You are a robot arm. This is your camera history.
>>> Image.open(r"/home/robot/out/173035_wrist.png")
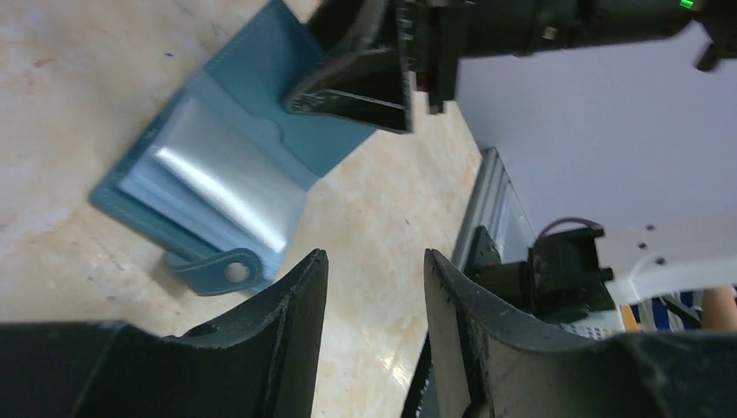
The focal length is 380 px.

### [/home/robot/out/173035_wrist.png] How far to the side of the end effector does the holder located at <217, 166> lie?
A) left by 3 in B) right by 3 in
A)

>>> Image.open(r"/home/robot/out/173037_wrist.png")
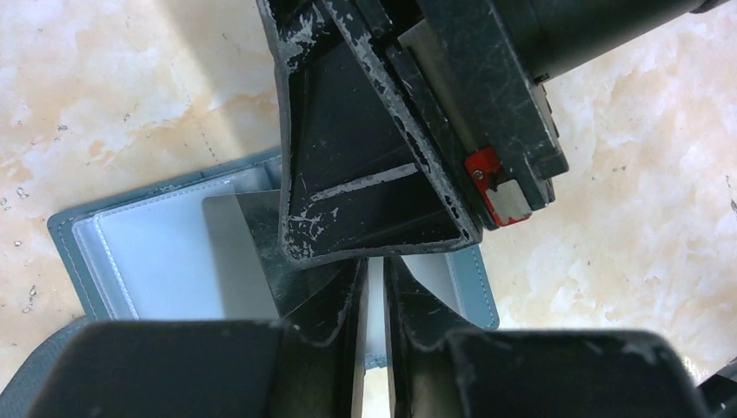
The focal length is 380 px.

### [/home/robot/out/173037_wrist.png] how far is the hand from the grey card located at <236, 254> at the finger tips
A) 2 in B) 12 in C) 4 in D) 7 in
A)

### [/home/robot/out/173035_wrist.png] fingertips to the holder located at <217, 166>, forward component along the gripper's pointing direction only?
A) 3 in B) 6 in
A)

